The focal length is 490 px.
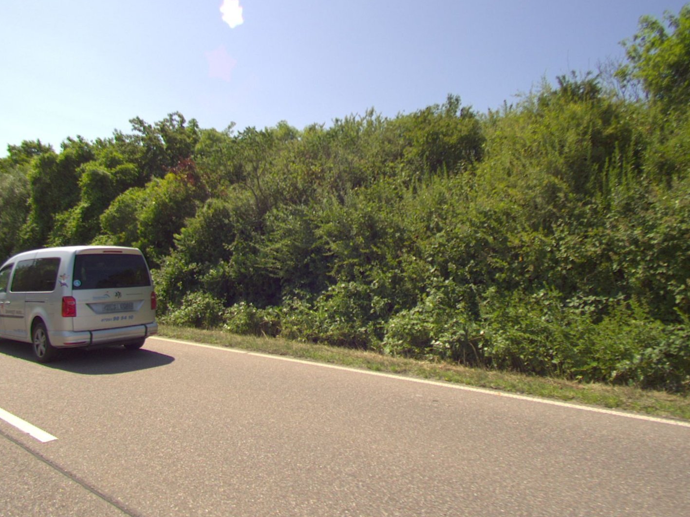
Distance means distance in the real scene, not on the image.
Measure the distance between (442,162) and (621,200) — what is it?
609cm

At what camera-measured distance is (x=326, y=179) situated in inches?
545

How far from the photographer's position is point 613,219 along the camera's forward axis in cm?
894

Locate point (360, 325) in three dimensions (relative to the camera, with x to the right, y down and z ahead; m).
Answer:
(0.30, 1.38, 10.32)

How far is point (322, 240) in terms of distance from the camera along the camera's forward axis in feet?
39.3

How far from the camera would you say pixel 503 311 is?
8671mm

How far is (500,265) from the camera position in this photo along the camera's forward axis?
936 cm

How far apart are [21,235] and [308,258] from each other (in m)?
20.2

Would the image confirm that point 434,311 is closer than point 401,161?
Yes

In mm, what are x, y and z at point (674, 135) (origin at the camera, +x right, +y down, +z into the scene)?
(6820, -2496, 10825)

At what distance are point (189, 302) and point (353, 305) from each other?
16.0 ft

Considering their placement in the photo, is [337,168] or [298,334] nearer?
[298,334]

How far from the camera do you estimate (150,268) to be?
6050mm

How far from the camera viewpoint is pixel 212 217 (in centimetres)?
1480

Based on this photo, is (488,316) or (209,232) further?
(209,232)

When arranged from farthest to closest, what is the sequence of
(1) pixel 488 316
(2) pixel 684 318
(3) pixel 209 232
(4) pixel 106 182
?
(4) pixel 106 182 > (3) pixel 209 232 > (1) pixel 488 316 > (2) pixel 684 318

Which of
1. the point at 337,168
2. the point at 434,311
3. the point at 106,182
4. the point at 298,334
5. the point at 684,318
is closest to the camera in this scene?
the point at 684,318

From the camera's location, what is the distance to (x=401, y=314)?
1056 cm

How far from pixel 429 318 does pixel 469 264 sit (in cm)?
143

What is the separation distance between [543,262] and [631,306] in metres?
1.60

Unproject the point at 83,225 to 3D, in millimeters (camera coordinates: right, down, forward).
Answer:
(-12794, -1590, 22759)

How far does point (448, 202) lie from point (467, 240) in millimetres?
1578

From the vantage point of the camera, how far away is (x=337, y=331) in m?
10.4
